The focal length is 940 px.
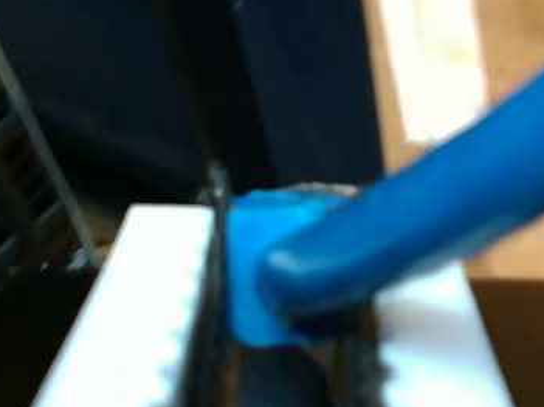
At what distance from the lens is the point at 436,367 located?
78 millimetres

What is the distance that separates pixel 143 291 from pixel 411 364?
0.027m

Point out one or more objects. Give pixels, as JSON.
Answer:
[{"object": "dark rack", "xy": [8, 73]}]

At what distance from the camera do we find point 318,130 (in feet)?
1.849

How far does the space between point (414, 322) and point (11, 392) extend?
3.5 cm

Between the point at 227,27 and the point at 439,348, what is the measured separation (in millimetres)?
455

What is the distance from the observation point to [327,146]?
566 millimetres

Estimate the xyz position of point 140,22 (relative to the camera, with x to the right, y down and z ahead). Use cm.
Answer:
(-6.9, -9.5, 50.5)

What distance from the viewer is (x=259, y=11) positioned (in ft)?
1.685

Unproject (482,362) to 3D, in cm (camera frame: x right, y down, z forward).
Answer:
(1.8, 1.4, 7.9)

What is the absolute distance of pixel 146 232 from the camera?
0.329 ft

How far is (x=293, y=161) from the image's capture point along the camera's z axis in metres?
0.599

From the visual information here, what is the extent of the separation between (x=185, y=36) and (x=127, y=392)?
0.439 metres

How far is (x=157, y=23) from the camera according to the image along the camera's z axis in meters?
0.500

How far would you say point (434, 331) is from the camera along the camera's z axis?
3.27 inches
